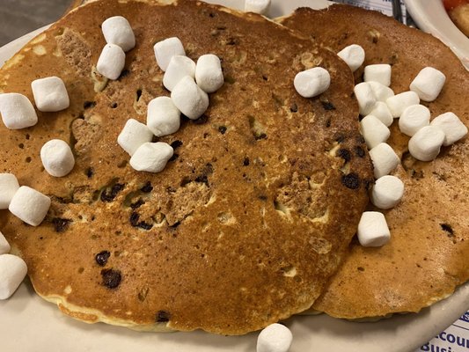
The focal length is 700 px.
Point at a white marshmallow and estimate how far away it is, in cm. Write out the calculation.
Position in the image: (189, 98)
Opposite edges: (179, 81), (200, 115)
Size in pixels = sqrt((200 - 179)^2 + (115 - 81)^2) = 40 px
Physical size ≈ 1.5 cm
Depth = focal length * physical size / size in pixels = 700 * 1.5 / 40 = 26.2 cm
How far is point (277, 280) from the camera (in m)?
0.249
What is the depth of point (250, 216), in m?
0.255
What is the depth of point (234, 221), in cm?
25.5
